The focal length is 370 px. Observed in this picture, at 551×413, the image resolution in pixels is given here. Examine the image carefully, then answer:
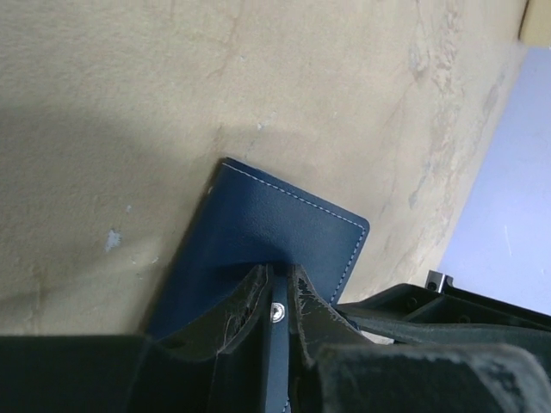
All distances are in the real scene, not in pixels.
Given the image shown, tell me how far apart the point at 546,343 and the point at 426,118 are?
0.234 metres

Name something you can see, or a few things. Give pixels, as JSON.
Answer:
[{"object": "metal snap", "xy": [277, 311]}]

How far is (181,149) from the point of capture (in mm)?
142

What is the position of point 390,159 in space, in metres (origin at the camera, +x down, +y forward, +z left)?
(-0.040, 0.307, -0.097)

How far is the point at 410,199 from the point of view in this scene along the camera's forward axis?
39.4 cm

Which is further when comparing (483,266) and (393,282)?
(483,266)

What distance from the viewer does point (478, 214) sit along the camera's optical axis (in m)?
0.687

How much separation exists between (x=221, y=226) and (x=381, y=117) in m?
0.164

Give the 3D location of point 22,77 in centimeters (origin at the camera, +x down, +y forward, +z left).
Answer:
(-3.2, 9.7, 6.3)

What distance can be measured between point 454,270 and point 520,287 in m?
0.116

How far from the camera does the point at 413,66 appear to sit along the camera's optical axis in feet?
0.902

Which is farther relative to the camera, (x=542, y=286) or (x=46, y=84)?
(x=542, y=286)

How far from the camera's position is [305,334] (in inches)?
3.02

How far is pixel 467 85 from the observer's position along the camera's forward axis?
407mm

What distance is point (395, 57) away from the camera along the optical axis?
0.245 meters

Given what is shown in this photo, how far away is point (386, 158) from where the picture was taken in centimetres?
29.9

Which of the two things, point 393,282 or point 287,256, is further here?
point 393,282

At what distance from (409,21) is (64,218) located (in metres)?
0.237
